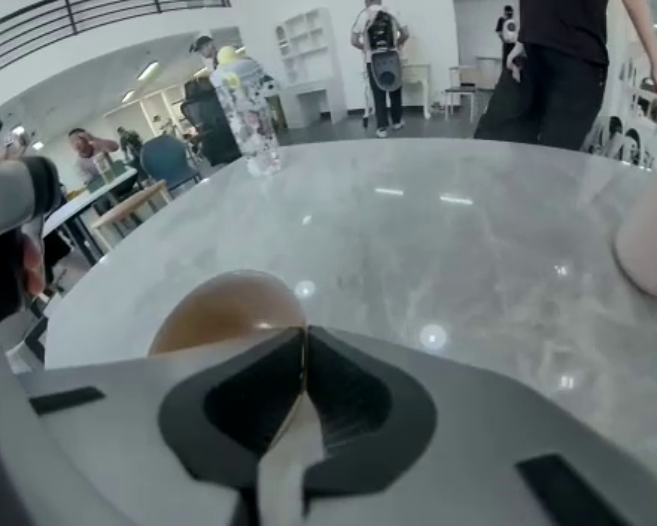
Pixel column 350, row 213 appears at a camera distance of 11 in.
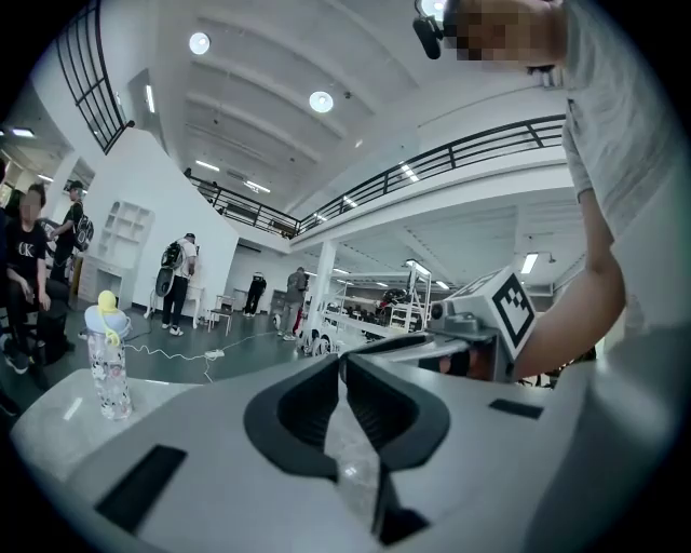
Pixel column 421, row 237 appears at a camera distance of 123 in.
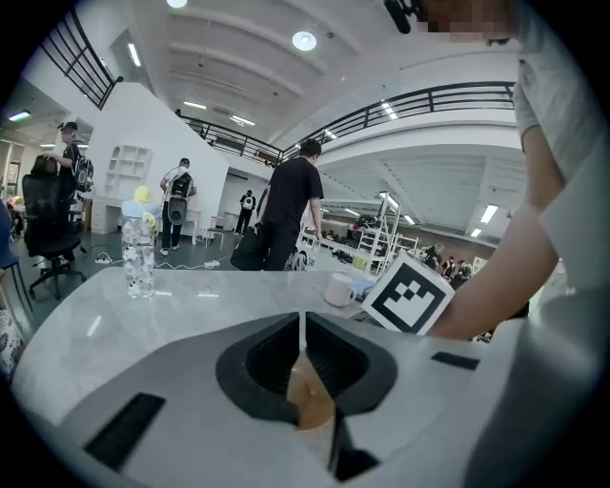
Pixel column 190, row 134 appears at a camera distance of 92 in.
